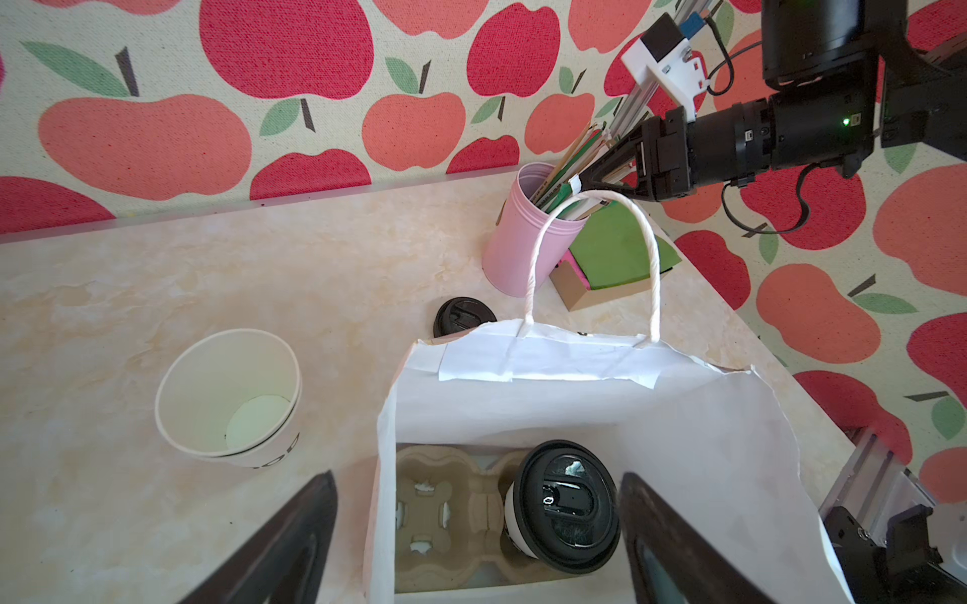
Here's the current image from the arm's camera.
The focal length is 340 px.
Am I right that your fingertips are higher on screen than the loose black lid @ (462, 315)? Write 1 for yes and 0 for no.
0.
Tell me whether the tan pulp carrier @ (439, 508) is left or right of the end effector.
Hmm, left.
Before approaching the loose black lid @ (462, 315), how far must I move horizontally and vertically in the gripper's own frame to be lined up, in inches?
Move 0.7 inches left and 5.5 inches down.
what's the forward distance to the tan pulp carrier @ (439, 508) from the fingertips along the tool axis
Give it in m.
I'd say 0.141 meters.
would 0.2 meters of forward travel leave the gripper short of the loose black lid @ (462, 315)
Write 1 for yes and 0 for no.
1
